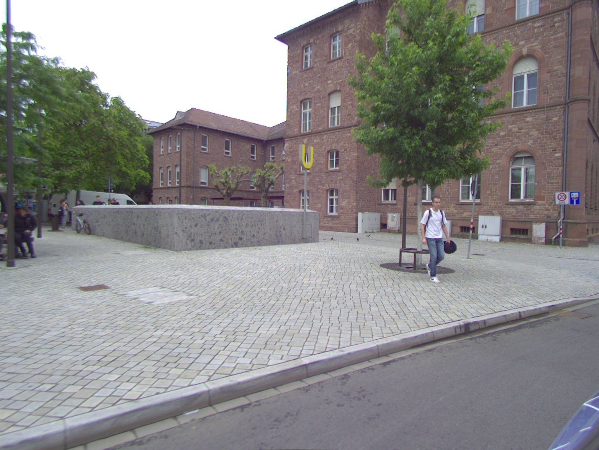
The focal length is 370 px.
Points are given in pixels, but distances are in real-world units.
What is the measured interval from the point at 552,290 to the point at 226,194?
3670 cm

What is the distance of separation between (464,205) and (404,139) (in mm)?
15661

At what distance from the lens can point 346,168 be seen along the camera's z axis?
2564cm

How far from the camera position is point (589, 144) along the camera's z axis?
73.3ft

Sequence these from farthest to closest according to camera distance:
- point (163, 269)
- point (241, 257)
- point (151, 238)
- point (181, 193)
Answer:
point (181, 193) → point (151, 238) → point (241, 257) → point (163, 269)

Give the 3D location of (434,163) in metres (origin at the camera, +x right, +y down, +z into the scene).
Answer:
(3.60, -1.57, 9.92)

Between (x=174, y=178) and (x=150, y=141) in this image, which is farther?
(x=150, y=141)

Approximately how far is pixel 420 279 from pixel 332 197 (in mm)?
18804

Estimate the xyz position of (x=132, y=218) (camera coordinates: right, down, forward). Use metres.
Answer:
(-6.69, -0.23, 14.86)

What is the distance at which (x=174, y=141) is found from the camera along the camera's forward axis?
47901mm

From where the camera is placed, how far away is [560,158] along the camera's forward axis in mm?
19619

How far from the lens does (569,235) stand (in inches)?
747

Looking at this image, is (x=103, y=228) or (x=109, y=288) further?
(x=103, y=228)

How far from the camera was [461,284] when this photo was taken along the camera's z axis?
7794mm

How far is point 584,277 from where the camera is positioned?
9687mm

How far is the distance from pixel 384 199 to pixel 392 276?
19114 millimetres

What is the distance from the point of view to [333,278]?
8.40 m

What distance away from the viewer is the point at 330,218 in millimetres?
26680

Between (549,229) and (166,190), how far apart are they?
142ft

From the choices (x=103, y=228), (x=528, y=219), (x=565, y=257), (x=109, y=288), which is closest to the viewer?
(x=109, y=288)

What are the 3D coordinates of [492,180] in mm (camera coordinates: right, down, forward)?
(11316, -2492, 21857)

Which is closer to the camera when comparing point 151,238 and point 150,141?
point 151,238

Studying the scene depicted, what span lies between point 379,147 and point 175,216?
23.0 feet
